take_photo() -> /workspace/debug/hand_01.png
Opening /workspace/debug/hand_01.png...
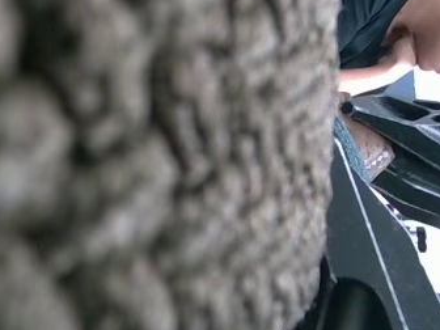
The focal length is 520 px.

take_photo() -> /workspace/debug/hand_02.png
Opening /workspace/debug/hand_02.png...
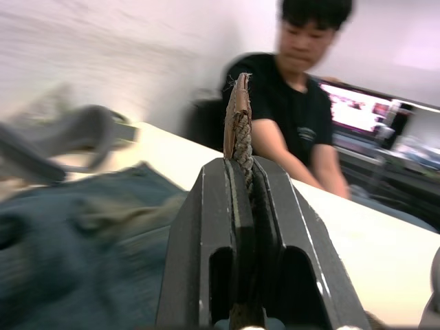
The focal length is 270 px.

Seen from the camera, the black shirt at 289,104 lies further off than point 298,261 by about 83 centimeters.
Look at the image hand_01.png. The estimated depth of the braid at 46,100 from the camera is 5 centimeters.
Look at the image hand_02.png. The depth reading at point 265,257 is 6 centimeters.
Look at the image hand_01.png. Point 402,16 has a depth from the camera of 92 centimeters.
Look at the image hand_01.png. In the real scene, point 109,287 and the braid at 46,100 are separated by 2 centimeters, point to point.
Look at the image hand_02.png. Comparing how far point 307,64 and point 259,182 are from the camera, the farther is point 307,64.
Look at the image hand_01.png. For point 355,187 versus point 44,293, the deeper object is point 355,187.
